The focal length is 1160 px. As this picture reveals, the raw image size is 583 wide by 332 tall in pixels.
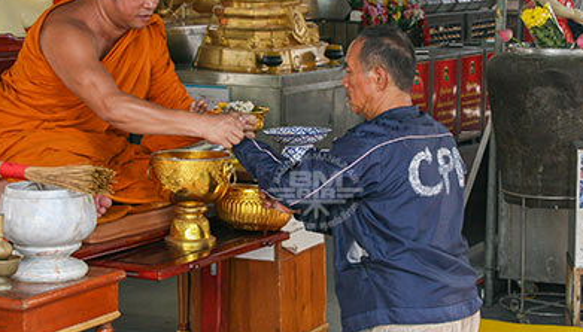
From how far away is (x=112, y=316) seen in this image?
10.5 ft

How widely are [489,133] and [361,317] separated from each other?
2.47m

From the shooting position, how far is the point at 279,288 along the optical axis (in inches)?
161

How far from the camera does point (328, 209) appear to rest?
323cm

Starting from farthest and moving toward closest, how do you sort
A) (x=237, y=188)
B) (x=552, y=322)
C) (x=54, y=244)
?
(x=552, y=322) > (x=237, y=188) > (x=54, y=244)

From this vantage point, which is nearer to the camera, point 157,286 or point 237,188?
point 237,188

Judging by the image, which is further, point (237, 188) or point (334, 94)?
point (334, 94)

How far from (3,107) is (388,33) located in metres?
1.47

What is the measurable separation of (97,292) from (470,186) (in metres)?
2.87

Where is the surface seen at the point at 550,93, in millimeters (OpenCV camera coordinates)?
(1124, -317, 4999)

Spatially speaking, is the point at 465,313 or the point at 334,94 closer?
the point at 465,313

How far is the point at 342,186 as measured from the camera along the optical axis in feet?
10.4

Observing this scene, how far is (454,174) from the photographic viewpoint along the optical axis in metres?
3.26

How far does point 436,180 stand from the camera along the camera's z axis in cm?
320

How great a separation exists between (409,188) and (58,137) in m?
1.38

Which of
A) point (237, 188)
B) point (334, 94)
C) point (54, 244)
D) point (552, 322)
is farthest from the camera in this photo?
point (334, 94)

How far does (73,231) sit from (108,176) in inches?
11.3

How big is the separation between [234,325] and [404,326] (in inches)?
44.2

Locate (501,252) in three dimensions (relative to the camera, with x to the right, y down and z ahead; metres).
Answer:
(0.97, 0.40, 5.33)

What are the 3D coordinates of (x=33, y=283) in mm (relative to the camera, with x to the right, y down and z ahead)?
(-684, 313, 3074)

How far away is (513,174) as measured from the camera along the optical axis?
5.19 meters

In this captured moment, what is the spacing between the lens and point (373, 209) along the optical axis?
10.5ft

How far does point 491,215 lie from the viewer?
5.33 metres
